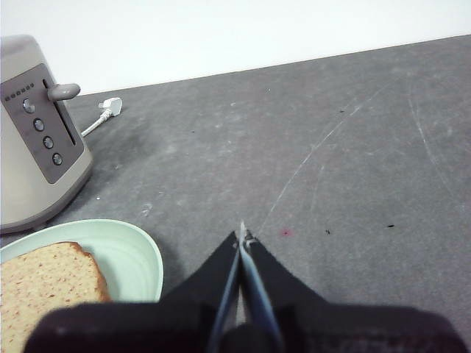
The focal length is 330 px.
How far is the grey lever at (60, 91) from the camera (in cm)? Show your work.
Real span: about 3.5 cm
Edges: (47, 94), (80, 89)
Span in the image = sqrt((80 - 47)^2 + (94 - 89)^2) = 33 px
Distance = focal length * real span / span in the image = 330 * 3.5 / 33 = 35.0 cm
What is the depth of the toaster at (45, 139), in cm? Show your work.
Real span: about 17.8 cm
Edges: (45, 61), (45, 220)
Span in the image = 220 - 61 = 159 px
Distance = focal length * real span / span in the image = 330 * 17.8 / 159 = 36.9 cm
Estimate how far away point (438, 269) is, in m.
0.245
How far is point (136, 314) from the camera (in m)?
0.055
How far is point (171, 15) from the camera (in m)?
0.715
